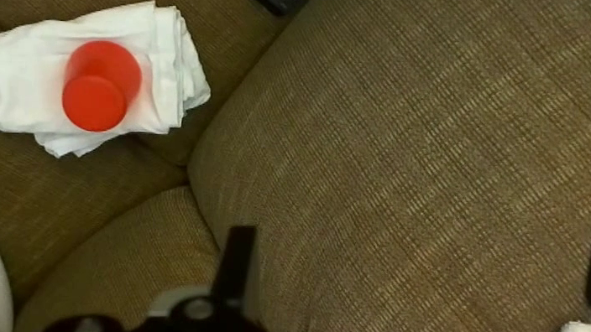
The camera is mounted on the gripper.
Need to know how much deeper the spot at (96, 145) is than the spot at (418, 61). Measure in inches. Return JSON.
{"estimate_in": 6.2}
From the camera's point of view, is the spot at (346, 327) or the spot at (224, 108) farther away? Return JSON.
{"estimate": "spot at (224, 108)"}
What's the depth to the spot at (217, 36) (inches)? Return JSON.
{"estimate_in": 26.8}
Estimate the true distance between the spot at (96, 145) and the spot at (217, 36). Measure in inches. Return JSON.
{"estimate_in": 7.1}
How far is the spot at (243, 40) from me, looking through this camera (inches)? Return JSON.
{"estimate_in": 27.2}
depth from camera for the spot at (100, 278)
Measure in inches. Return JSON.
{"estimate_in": 28.2}
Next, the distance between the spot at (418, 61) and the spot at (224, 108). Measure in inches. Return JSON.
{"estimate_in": 10.3}
